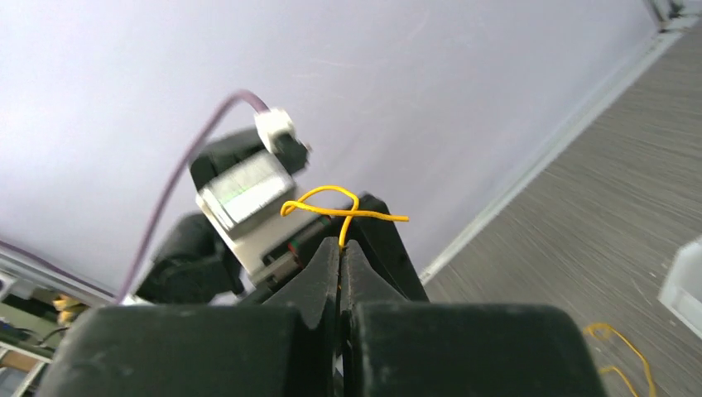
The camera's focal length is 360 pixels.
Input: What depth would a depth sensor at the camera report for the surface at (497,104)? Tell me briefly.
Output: From the lens, the surface at (497,104) is about 25.2 in away.
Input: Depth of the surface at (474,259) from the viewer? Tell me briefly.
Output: The surface at (474,259) sits 23.7 in from the camera.
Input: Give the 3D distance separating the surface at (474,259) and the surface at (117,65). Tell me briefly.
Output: The distance from the surface at (474,259) to the surface at (117,65) is 24.7 in.
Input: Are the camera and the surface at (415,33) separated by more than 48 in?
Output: No
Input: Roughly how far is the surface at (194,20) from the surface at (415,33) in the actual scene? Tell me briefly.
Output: The real-world distance between the surface at (194,20) and the surface at (415,33) is approximately 13.1 in.
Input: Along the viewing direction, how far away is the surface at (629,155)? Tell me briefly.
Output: The surface at (629,155) lies at roughly 19.3 in from the camera.
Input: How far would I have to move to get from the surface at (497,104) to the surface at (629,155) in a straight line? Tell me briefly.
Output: The surface at (497,104) and the surface at (629,155) are 8.7 in apart.
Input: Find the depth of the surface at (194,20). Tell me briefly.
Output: From the viewpoint of this photo, the surface at (194,20) is 19.9 in away.
